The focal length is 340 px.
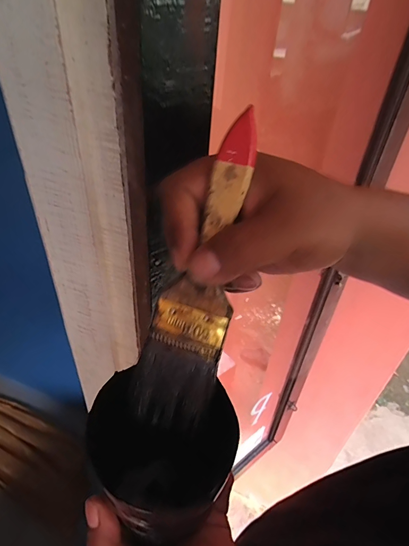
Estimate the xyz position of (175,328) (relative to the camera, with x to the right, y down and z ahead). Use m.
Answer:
(-0.016, 0.030, 0.184)

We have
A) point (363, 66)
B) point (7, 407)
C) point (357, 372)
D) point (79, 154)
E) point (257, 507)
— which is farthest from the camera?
point (7, 407)

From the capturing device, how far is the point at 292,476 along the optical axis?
1087 millimetres

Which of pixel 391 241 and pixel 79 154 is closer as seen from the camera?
pixel 391 241

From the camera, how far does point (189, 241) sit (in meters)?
0.175

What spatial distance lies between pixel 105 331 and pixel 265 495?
1.197 metres

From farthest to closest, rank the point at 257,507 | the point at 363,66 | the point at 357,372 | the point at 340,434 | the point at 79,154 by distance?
the point at 257,507 → the point at 340,434 → the point at 357,372 → the point at 363,66 → the point at 79,154

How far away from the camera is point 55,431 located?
1.502 m

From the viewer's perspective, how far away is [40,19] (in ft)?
0.719

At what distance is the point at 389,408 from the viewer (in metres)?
1.711

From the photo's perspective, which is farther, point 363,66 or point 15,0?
point 363,66

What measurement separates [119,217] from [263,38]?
1408 mm

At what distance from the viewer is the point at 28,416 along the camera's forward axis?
1544 mm

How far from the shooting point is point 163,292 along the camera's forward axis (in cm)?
18.4

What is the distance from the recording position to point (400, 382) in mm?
1834

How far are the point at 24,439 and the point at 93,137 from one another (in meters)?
1.611

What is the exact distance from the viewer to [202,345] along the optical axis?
18.3cm

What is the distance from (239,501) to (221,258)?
4.924 ft

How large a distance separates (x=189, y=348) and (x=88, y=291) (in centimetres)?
21.5

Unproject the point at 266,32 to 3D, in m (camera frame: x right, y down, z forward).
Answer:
(0.243, -0.937, 1.317)

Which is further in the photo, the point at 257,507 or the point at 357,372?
the point at 257,507

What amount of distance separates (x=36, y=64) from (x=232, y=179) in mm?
181

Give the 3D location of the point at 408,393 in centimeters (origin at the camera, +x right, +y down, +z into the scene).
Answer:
(108.1, 63.6, 179.2)
